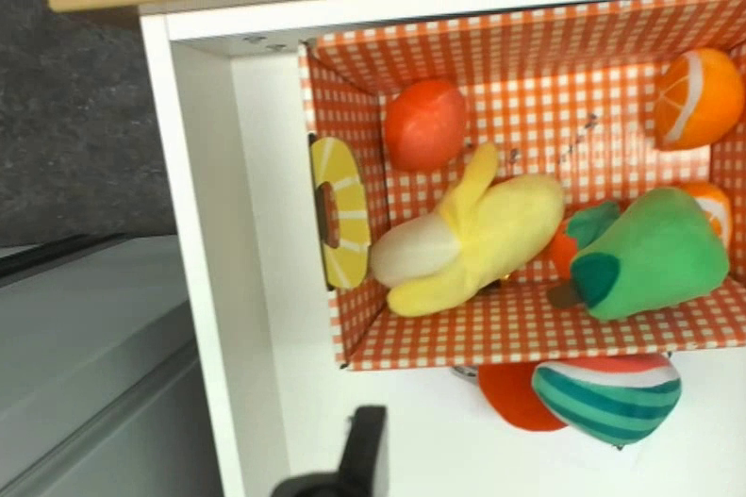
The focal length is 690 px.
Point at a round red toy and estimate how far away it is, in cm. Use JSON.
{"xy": [427, 125], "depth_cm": 40.8}
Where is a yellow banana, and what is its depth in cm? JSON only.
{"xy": [505, 225], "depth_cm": 40.9}
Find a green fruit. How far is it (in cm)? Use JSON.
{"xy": [664, 255], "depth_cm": 36.4}
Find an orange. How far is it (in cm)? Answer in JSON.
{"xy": [704, 98], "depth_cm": 39.0}
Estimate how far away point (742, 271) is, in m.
0.426
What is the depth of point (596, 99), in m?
0.442
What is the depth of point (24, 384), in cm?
45.9
